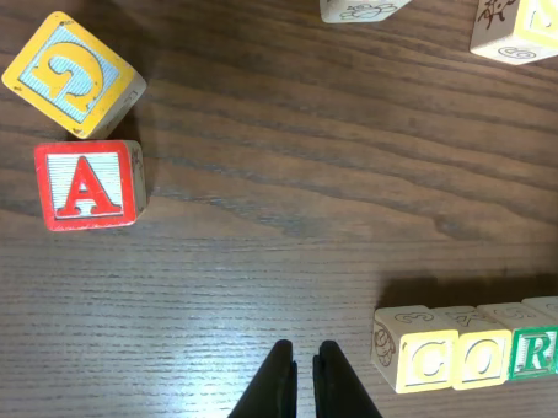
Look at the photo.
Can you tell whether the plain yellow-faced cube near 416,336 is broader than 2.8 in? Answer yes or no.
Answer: no
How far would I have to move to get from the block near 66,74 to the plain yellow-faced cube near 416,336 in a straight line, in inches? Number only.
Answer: 6.7
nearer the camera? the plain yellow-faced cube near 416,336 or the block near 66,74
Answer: block
